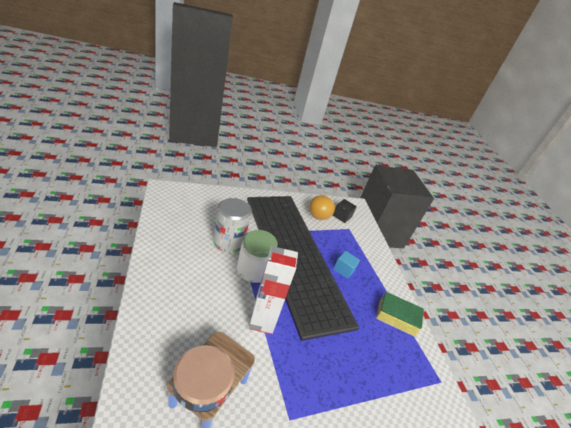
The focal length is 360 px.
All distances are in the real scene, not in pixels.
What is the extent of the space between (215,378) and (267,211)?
507mm

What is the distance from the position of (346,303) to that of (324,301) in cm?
5.1

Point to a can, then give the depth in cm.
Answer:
(203,379), 50.5 cm

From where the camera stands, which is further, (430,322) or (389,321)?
(430,322)

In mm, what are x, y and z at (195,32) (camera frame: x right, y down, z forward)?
(-539, -1094, 2190)

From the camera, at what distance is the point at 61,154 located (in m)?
2.248

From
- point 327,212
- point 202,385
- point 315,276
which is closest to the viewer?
point 202,385

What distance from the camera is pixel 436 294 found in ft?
6.717

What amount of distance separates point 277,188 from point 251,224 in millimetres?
1569

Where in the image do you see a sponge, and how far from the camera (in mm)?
(400, 314), 766 mm

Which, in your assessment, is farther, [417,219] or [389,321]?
[417,219]

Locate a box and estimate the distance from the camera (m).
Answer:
[273,289], 0.617 m

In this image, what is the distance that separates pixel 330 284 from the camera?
807 millimetres

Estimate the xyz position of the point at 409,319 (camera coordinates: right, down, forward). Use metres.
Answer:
(0.259, 0.220, 0.761)

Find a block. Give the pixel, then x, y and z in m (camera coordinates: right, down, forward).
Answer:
(344, 210), at (0.162, -0.009, 1.002)

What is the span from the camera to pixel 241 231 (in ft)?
2.620

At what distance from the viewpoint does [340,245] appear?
3.092 feet

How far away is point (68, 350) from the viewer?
1371mm

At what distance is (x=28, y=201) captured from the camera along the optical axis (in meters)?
1.894

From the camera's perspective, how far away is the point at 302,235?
36.02 inches

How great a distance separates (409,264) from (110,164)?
6.377ft
